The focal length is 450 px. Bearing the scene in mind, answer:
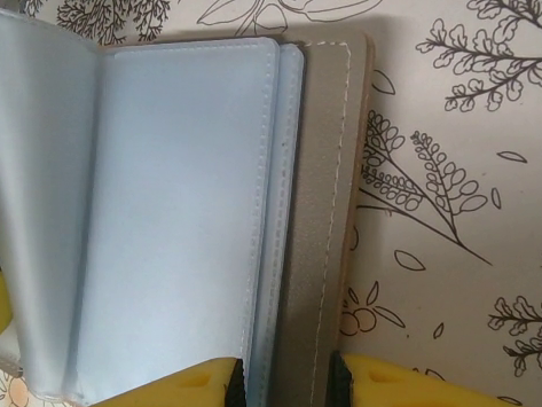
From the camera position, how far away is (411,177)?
89 millimetres

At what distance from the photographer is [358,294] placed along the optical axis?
9.3 centimetres

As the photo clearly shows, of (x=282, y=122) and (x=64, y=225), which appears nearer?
(x=282, y=122)

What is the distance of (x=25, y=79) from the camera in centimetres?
9.9

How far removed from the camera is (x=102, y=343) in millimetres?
114

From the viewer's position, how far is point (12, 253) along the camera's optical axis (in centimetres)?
10.9

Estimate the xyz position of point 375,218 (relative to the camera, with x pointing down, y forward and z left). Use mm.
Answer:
(3, 92, -22)

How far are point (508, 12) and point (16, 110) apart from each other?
103 mm

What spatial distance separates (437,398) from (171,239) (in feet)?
0.21

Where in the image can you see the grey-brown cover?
[319, 218]

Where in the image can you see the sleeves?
[182, 218]

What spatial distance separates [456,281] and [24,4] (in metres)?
0.16

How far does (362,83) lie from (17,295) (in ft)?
0.32

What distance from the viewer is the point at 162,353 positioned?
105mm

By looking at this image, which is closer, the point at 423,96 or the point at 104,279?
the point at 423,96

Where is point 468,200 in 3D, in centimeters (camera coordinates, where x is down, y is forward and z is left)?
(-0.1, 8.4, -3.7)

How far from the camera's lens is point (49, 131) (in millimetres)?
105

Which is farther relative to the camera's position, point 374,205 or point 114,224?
point 114,224

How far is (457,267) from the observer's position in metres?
0.08
